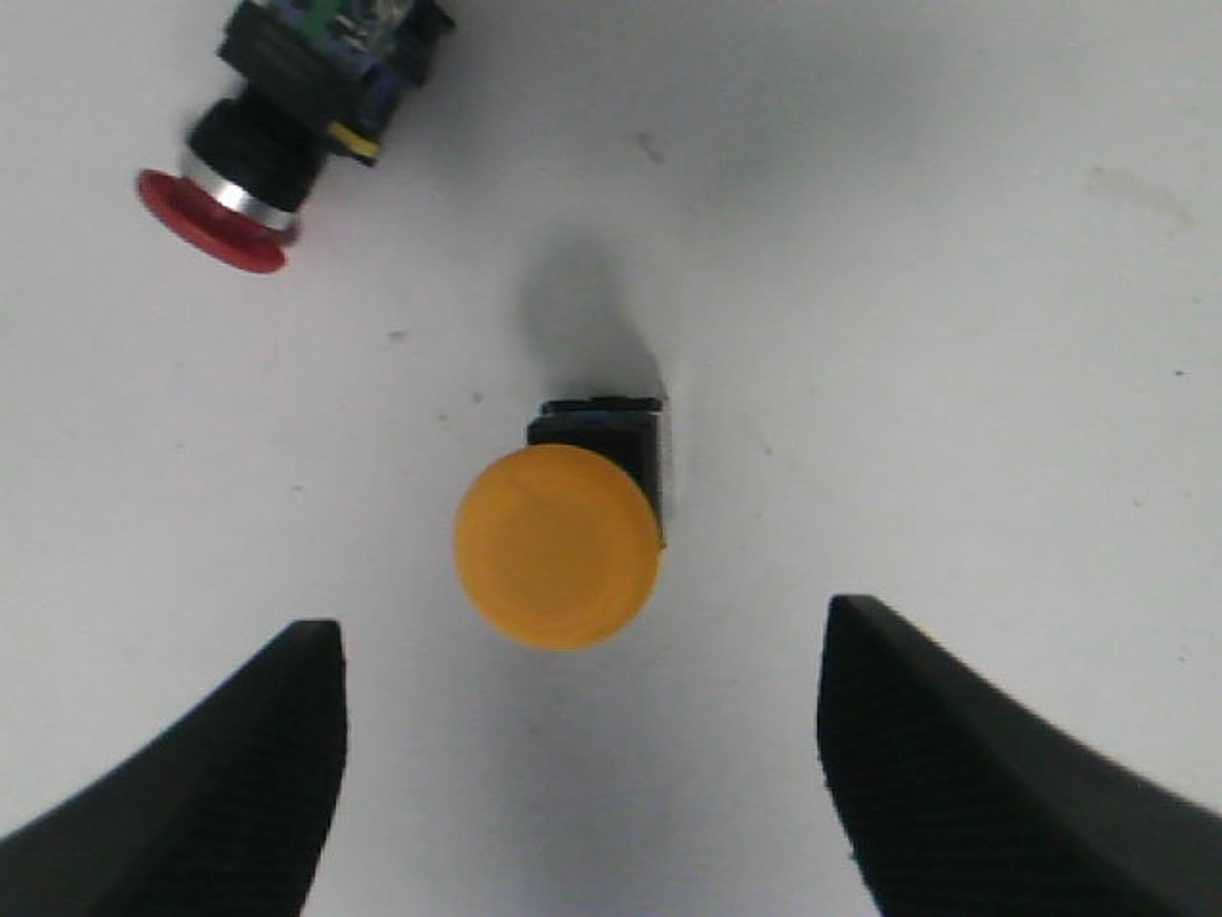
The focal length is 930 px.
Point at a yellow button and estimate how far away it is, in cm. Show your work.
Location: (558, 543)
Edge pixels: (455, 547), (659, 547)
Size in the image = 659 - 455 = 204 px
Physical size ~ 3.7 cm
Depth = focal length * physical size / size in the image = 930 * 3.7 / 204 = 16.9 cm
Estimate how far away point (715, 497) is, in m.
0.24
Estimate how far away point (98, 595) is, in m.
0.28
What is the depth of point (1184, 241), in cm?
21.1
